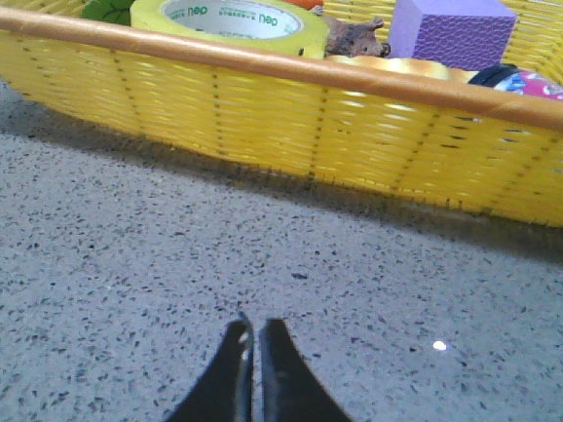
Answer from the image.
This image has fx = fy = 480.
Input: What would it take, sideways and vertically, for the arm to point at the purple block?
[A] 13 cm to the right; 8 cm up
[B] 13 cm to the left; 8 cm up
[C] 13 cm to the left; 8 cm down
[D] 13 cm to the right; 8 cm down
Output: A
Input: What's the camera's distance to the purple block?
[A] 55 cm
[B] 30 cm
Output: B
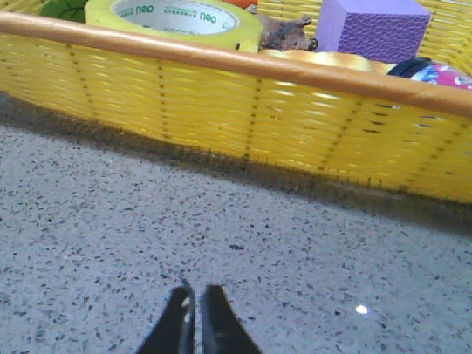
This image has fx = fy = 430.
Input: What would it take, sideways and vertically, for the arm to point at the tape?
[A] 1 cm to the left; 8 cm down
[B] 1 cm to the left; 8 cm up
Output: B
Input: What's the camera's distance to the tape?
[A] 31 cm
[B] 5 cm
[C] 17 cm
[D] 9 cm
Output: A
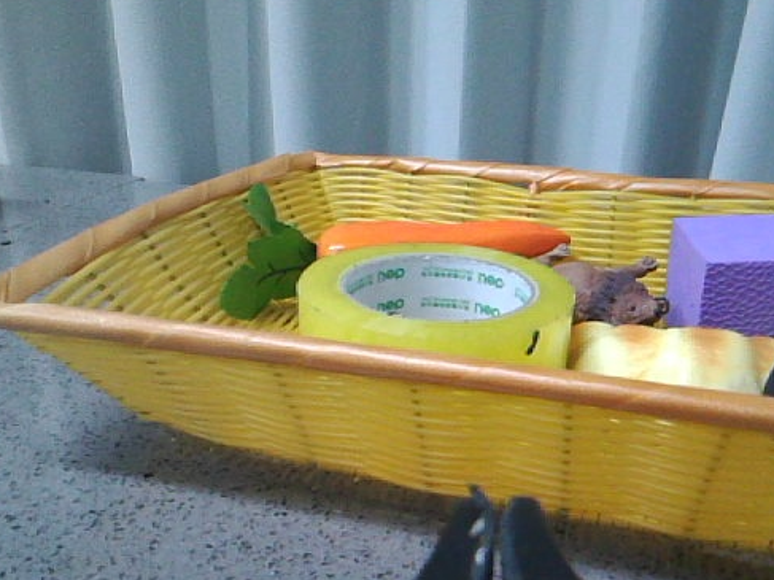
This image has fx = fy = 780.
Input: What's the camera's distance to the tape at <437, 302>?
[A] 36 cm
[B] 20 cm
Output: A
